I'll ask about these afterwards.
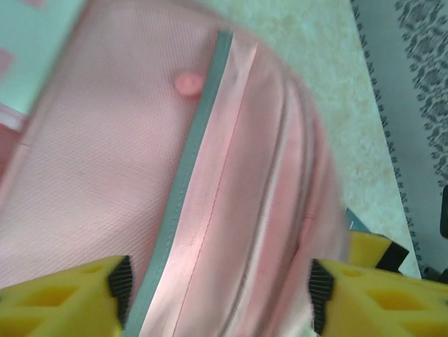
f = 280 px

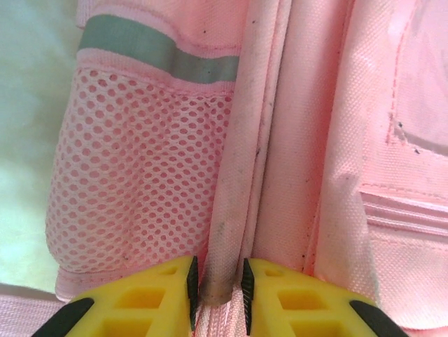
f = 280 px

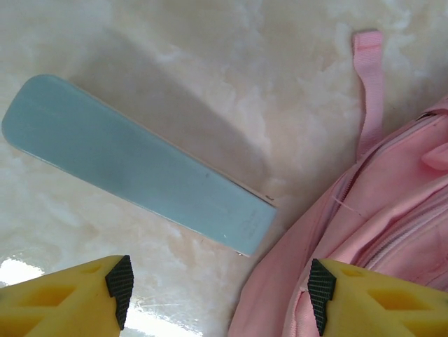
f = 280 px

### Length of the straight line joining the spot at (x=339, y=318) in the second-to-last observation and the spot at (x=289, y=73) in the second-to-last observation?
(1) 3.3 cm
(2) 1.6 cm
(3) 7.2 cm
(3) 7.2 cm

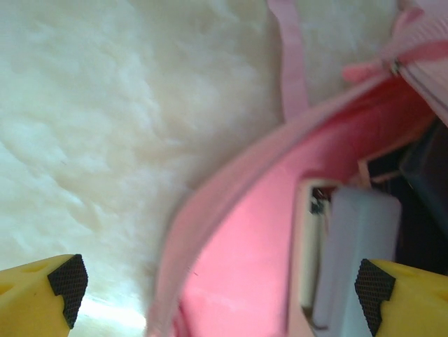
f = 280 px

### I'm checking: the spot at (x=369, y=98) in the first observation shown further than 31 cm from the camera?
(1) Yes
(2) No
(1) Yes

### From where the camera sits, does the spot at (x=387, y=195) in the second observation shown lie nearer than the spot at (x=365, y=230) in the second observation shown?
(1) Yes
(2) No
(2) No

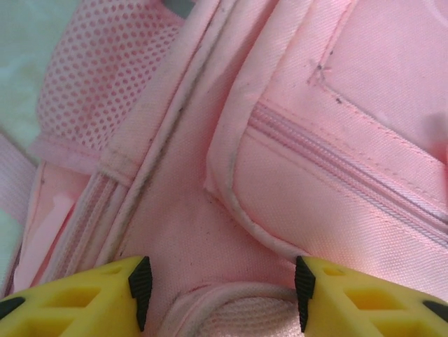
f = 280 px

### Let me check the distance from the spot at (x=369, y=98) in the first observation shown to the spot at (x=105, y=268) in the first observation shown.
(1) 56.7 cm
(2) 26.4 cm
(1) 56.7 cm

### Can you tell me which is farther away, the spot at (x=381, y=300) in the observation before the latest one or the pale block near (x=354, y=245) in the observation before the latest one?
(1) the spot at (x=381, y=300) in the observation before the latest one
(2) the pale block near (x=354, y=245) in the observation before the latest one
(2) the pale block near (x=354, y=245) in the observation before the latest one

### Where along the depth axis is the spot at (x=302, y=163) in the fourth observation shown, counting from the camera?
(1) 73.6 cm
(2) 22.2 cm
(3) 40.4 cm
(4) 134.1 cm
(2) 22.2 cm

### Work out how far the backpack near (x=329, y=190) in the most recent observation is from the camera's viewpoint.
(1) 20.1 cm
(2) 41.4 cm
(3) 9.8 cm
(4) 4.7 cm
(3) 9.8 cm

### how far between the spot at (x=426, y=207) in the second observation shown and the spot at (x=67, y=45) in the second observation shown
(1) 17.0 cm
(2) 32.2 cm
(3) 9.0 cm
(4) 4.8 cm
(1) 17.0 cm

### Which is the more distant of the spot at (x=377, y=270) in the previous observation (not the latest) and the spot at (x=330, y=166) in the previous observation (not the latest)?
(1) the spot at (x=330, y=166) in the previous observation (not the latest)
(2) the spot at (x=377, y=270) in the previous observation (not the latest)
(1) the spot at (x=330, y=166) in the previous observation (not the latest)

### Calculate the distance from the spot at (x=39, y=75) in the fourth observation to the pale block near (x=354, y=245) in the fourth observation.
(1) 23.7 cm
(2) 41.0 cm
(1) 23.7 cm

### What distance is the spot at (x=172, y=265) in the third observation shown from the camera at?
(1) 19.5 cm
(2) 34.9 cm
(1) 19.5 cm

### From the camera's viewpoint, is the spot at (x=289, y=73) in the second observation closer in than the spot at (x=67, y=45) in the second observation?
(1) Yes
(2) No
(1) Yes

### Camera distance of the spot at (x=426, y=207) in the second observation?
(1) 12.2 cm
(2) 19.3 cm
(1) 12.2 cm

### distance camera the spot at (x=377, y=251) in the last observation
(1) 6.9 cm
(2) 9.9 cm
(2) 9.9 cm

